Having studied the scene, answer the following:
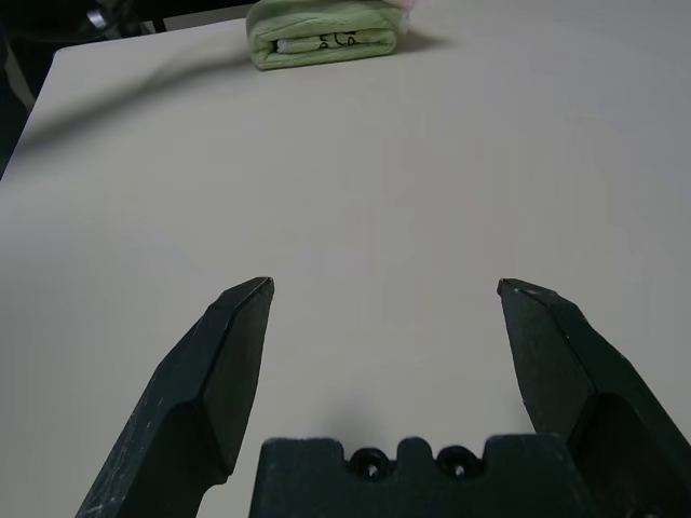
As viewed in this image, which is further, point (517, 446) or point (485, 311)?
point (485, 311)

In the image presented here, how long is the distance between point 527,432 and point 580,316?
0.080 metres

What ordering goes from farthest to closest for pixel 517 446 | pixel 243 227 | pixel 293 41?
pixel 293 41 → pixel 243 227 → pixel 517 446

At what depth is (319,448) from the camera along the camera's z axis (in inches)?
2.44

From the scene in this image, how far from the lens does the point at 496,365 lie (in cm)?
17.5

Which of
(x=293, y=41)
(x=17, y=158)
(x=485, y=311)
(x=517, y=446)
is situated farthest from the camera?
(x=293, y=41)

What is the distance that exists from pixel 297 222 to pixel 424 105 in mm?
191

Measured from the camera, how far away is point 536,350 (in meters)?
0.101

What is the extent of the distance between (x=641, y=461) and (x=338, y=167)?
0.251m

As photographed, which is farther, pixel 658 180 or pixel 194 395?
pixel 658 180

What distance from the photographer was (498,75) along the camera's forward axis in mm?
420

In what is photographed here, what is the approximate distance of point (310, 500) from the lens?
0.055m

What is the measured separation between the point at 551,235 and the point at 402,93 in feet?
0.727

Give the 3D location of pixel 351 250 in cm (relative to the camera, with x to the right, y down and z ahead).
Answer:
(0.6, -0.4, 22.8)

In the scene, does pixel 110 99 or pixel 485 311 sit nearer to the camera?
pixel 485 311

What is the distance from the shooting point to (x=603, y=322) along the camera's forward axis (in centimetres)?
18.9

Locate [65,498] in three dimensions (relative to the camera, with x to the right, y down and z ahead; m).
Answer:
(-0.095, 0.082, 0.144)

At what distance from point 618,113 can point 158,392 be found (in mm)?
399

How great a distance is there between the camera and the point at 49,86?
455 mm

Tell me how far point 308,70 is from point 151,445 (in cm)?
45.4

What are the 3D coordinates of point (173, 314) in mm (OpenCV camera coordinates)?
(-81, 27, 204)

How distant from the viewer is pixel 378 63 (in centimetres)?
46.1

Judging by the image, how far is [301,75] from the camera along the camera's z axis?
1.470 feet
